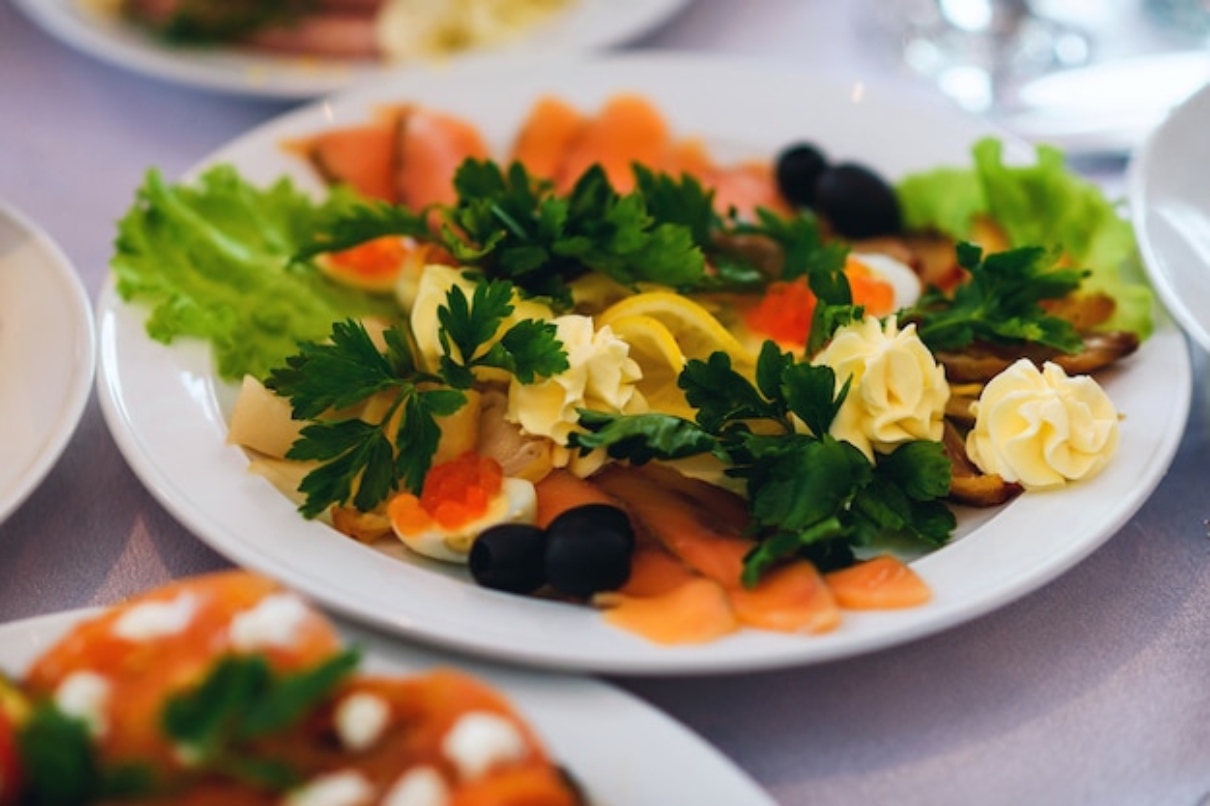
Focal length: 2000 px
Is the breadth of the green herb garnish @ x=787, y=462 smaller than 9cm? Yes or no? yes
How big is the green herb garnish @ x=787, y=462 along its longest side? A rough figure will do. 10cm
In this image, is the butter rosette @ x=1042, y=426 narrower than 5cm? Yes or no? yes
